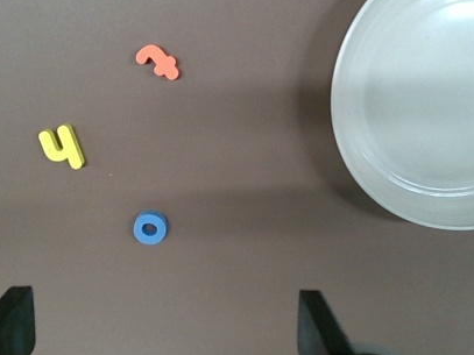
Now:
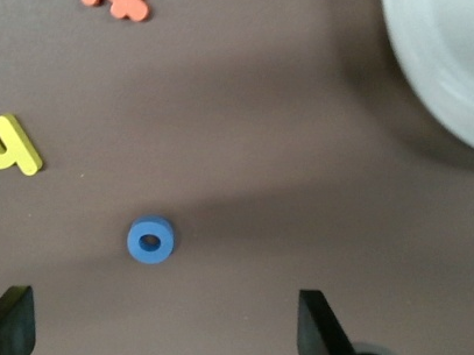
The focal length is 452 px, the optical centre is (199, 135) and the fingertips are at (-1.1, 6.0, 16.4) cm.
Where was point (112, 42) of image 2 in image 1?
[150, 88]
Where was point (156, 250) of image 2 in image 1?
[153, 235]
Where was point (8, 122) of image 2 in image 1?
[68, 130]
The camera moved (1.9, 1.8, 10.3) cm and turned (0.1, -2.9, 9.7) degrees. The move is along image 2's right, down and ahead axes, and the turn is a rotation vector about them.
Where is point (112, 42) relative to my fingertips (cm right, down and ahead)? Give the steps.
Match in image 1: (150, 88)
Lens distortion: small
With the camera's turn undone = (150, 88) rotated by (-0.1, 2.9, -9.7) degrees = (166, 96)
Parallax in x = 166 - 112 = 54 px
Pixels from centre = 166 - 199 = -33 px
Depth = (focal length · move right - pixels from centre · move ahead) / parallax = (452 · 1.9 - (-33) · 10.3) / 54 = (858.8 - (-339.9)) / 54 = 1198.7 / 54 = 22.2 cm
Right of the camera = (x - centre x) · depth / focal length = (112 - 199) · 22.2 / 452 = -4.3 cm
Down from the camera = (y - centre y) · depth / focal length = (42 - 135) · 22.2 / 452 = -4.6 cm
Offset = (right, down, depth) - fingertips = (-4.3, -4.6, 22.2) - (-1.1, 6.0, 16.4) = (-3.2, -10.6, 5.8) cm
Between the fingers? no
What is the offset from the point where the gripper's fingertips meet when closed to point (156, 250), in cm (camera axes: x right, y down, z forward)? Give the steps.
Match in image 1: (153, 235)
Lens distortion: small
With the camera's turn undone = (153, 235) rotated by (-0.1, 2.9, -9.7) degrees = (193, 240)
Parallax in x = 193 - 156 = 37 px
Pixels from centre = 193 - 199 = -6 px
Depth = (focal length · move right - pixels from centre · move ahead) / parallax = (452 · 1.9 - (-6) · 10.3) / 37 = (858.8 - (-61.8)) / 37 = 920.6 / 37 = 24.9 cm
Right of the camera = (x - centre x) · depth / focal length = (156 - 199) · 24.9 / 452 = -2.4 cm
Down from the camera = (y - centre y) · depth / focal length = (250 - 135) · 24.9 / 452 = 6.3 cm
Offset = (right, down, depth) - fingertips = (-2.4, 6.3, 24.9) - (-1.1, 6.0, 16.4) = (-1.3, 0.3, 8.5) cm
Between the fingers? no
